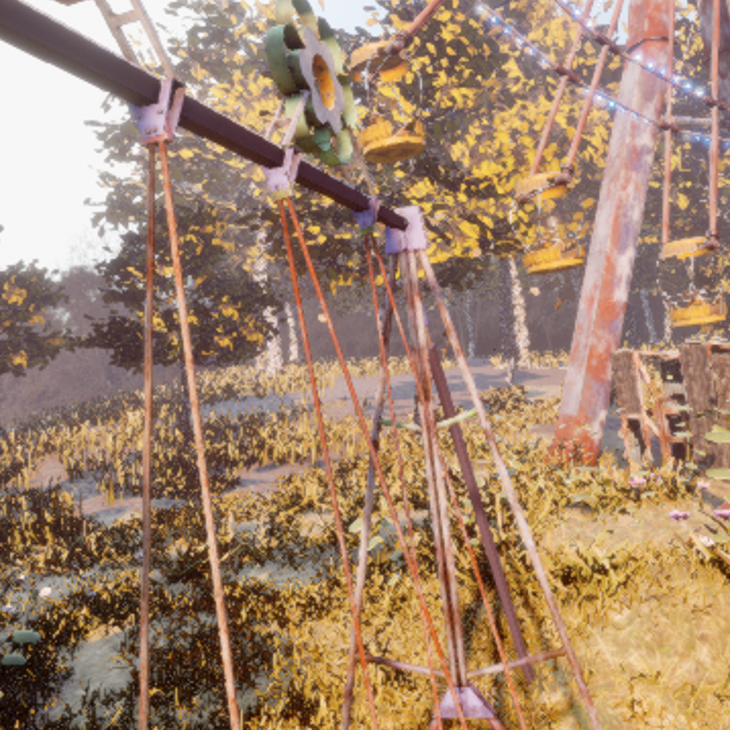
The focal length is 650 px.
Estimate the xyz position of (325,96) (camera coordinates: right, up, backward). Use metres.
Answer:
(-0.27, 2.02, -4.79)

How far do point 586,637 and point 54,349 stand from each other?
35.9 m

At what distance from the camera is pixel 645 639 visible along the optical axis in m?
8.98

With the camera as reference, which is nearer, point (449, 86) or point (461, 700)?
point (461, 700)

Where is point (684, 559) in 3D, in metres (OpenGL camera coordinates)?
(5.17, -3.10, -10.23)

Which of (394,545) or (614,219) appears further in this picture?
(614,219)

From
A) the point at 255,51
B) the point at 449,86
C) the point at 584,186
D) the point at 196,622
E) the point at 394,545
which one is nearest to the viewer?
the point at 196,622

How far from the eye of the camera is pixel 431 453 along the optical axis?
6222mm

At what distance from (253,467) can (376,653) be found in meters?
18.4

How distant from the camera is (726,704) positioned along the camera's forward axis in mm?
7780

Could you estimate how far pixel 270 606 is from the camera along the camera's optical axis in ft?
43.3

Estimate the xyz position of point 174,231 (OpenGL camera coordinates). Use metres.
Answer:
(-0.79, 0.59, -2.90)

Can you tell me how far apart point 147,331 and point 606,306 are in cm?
2118

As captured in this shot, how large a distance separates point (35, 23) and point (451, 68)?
2725 centimetres

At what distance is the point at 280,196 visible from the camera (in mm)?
3942

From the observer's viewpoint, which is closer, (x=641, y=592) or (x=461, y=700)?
(x=461, y=700)

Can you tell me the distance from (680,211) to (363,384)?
93.1 feet

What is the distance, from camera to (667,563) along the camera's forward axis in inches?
419

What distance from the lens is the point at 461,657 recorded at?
6184 millimetres

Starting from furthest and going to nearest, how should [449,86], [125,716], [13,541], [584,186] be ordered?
[584,186] > [449,86] > [13,541] > [125,716]

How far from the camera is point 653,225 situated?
50.7 metres

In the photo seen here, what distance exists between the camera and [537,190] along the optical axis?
18153 mm

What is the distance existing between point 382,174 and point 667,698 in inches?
1153
